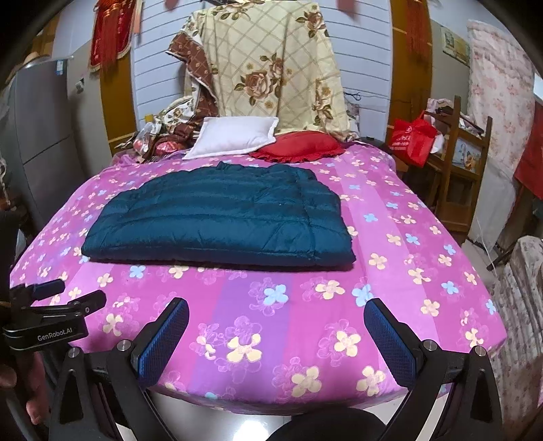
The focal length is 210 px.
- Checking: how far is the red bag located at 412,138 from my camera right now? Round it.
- 90 cm
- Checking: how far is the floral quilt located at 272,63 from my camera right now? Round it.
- 83 cm
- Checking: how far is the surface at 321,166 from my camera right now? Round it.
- 72 cm
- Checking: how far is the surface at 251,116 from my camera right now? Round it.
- 102 cm
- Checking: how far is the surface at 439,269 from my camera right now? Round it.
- 32 cm
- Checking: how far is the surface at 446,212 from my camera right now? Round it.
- 91 cm
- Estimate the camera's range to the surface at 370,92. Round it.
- 98 cm
